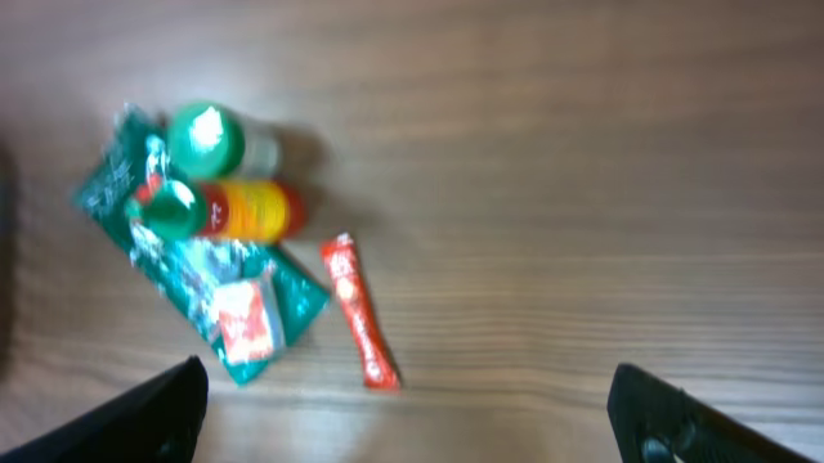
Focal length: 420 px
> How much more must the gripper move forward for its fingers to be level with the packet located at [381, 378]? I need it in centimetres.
Along where the gripper points, the separation between its tips and the packet located at [381, 378] is 23.6 centimetres.
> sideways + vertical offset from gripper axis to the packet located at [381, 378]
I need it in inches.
The in-plane displacement from the gripper axis to the packet located at [381, 378] amounts to 1.1 inches to the left and 9.0 inches down.
